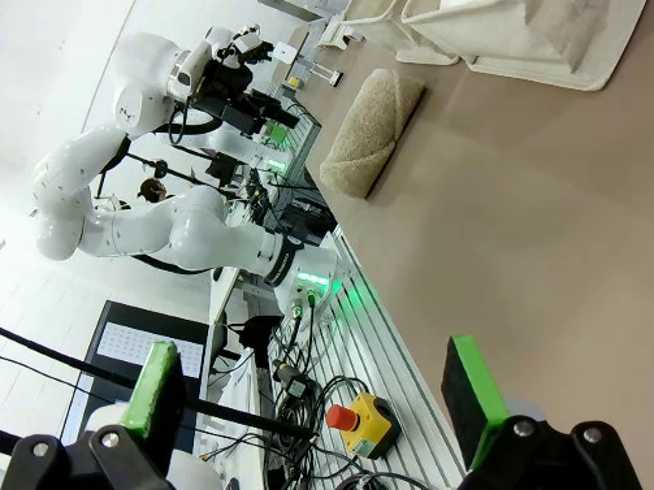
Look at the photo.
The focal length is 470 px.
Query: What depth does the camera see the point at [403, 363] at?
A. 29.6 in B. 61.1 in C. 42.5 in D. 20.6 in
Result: A
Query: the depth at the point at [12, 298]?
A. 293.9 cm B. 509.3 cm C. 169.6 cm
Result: A
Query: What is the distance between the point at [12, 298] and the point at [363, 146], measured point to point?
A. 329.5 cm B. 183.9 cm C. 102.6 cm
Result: A
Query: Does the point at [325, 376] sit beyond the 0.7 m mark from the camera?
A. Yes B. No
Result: A
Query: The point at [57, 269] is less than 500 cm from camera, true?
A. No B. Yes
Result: B
